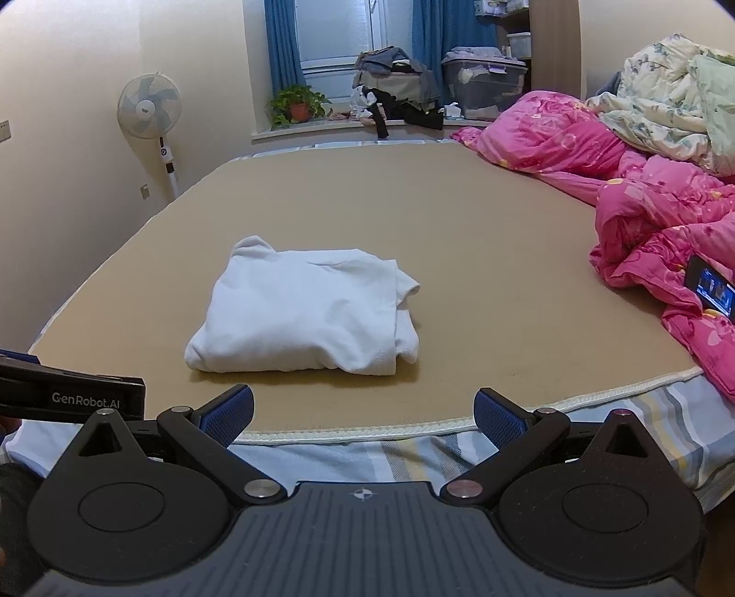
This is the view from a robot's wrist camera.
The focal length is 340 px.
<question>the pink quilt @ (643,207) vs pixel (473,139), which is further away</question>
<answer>Pixel (473,139)</answer>
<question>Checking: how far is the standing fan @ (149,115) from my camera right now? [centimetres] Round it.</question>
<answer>168cm</answer>
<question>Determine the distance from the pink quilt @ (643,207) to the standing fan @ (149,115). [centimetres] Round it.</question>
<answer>246cm</answer>
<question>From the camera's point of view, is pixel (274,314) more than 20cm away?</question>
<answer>Yes</answer>
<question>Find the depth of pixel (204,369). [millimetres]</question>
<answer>443mm</answer>
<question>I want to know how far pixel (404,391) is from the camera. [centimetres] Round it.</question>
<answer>42cm</answer>
